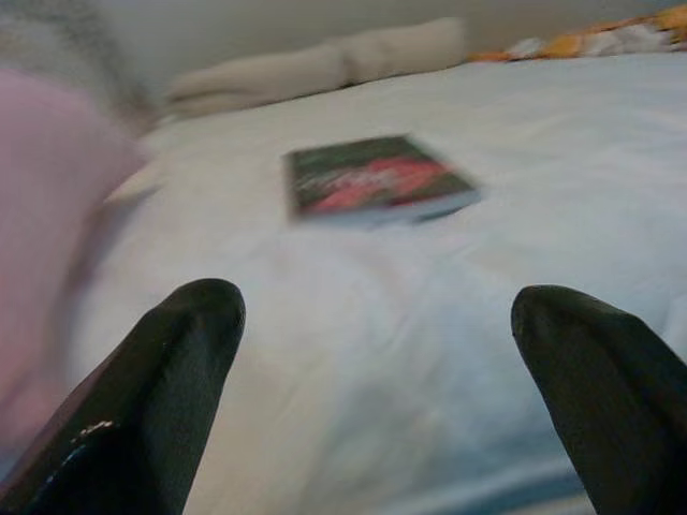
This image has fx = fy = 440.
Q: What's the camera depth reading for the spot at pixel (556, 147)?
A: Roughly 428mm from the viewpoint.
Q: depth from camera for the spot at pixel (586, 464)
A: I'd estimate 75mm.
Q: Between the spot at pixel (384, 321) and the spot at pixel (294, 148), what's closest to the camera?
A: The spot at pixel (384, 321), I think.
